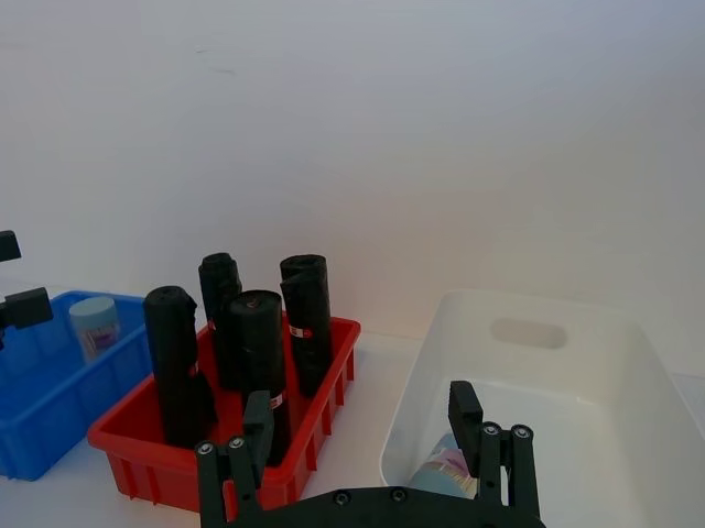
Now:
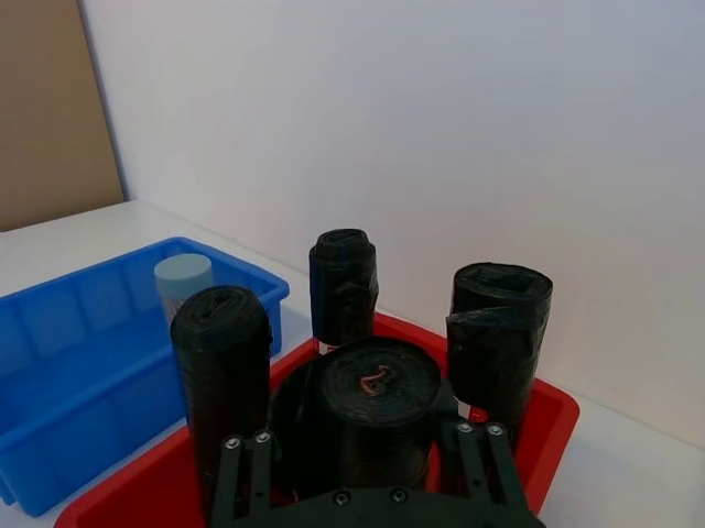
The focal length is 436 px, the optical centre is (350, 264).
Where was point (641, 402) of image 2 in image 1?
[402, 325]
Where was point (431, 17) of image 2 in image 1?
[241, 124]
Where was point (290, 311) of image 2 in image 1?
hidden
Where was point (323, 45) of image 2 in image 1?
[170, 140]
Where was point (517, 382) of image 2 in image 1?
[319, 311]
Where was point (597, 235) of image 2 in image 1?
[357, 237]
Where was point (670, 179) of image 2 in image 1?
[380, 202]
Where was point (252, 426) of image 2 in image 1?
[192, 356]
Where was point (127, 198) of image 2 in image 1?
out of view
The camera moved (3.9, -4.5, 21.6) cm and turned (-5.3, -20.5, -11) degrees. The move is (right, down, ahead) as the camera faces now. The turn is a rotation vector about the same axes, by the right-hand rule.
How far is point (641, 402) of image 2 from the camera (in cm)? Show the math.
Same point in image 1: (402, 325)
Lens distortion: small
Corrected for the turn = (402, 325) rotated by (5.3, 20.5, 11) degrees = (562, 314)
Disparity in y = 314 - 402 = -88 px
Pixels from centre = 314 - 264 = 50 px
Depth = (focal length × move down - pixels from centre × move ahead) / disparity = (436 × (-4.5) - 50 × 21.6) / (-88) = (-1962 - 1080) / (-88) = -3042 / (-88) = 34.6 cm
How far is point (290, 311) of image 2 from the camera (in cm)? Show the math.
Same point in image 1: hidden, so can't triangulate
Depth ≈ 49.1 cm
